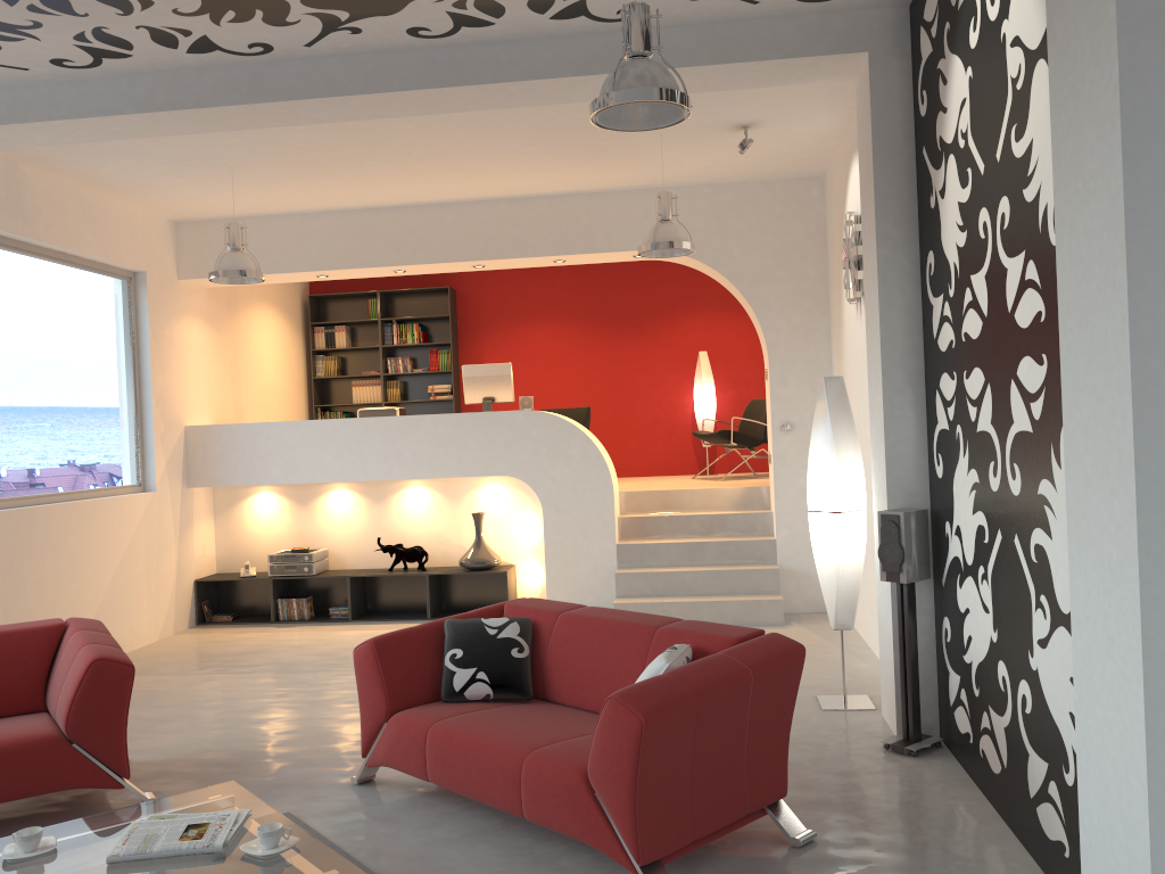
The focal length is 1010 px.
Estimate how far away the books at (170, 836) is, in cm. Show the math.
Opposite edges: (106, 863), (250, 811)
True size ≈ 48.8 cm
Size in pixels = sqrt((250 - 106)^2 + (863 - 811)^2) = 153 px
Distance = focal length * true size / size in pixels = 1010 * 48.8 / 153 = 322.1 cm
